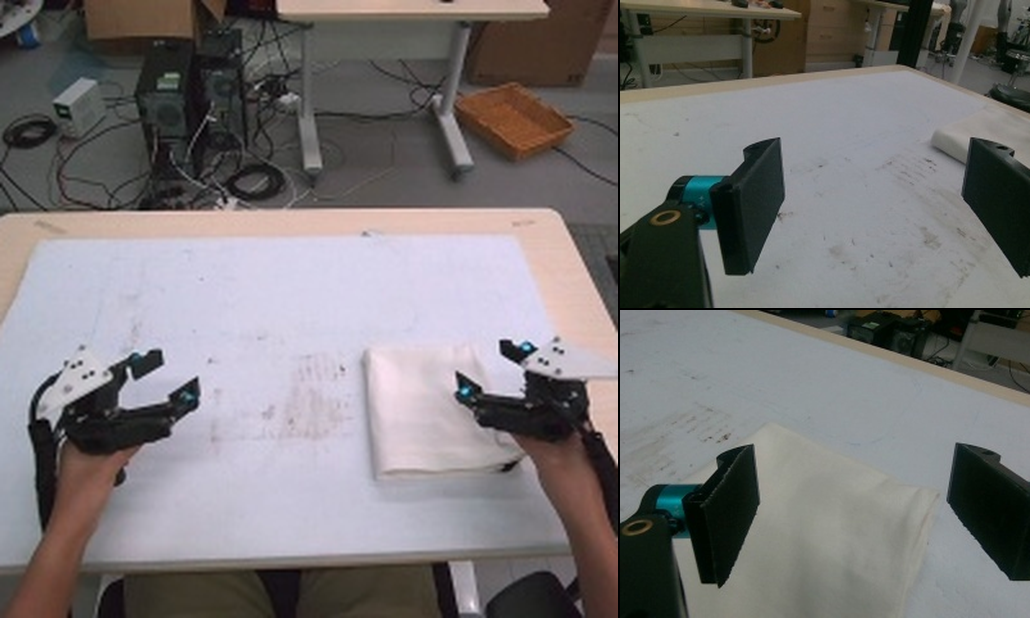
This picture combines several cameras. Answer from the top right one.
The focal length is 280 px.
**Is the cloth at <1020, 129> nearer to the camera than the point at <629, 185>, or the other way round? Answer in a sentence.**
Of the point at <629, 185> and the cloth at <1020, 129>, the camera is closer to the point at <629, 185>.

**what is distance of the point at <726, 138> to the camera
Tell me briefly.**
The depth of the point at <726, 138> is 11.8 inches.

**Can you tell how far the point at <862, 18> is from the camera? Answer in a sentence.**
The point at <862, 18> appears at a camera distance of 111.3 inches.

